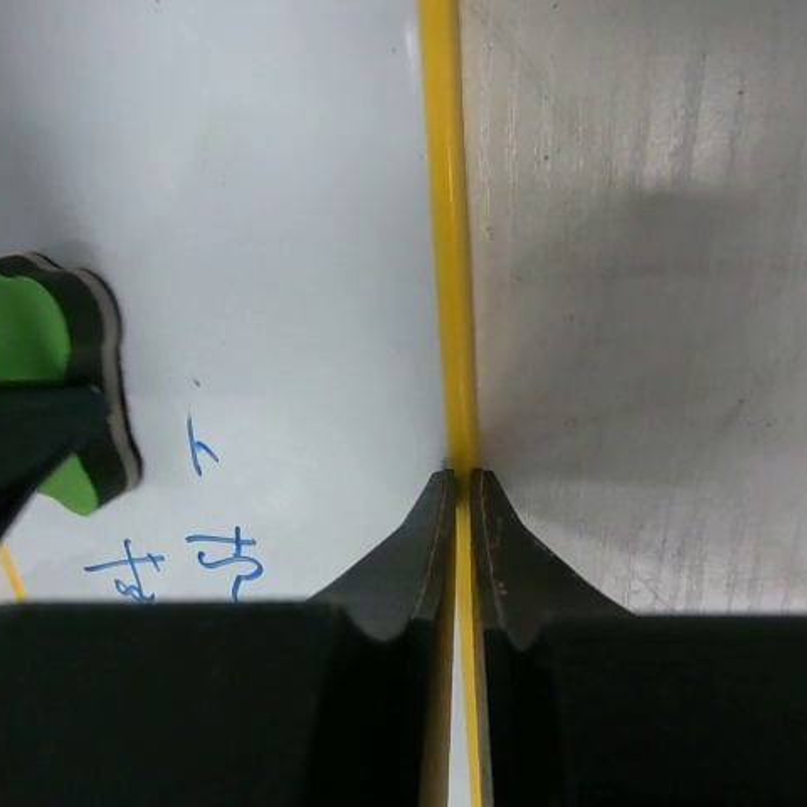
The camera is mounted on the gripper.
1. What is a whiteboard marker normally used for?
Writing on whiteboards
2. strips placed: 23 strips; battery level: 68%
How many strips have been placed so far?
23 strips have been placed so far.
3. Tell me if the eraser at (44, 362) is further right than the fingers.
no
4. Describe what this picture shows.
A dark gripper is positioned over a long yellow strip running between a white surface with blue handwriting and a greyish surface, with a green and black object at the left.
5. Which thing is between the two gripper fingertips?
The long yellow strip is between the gripper fingertips.
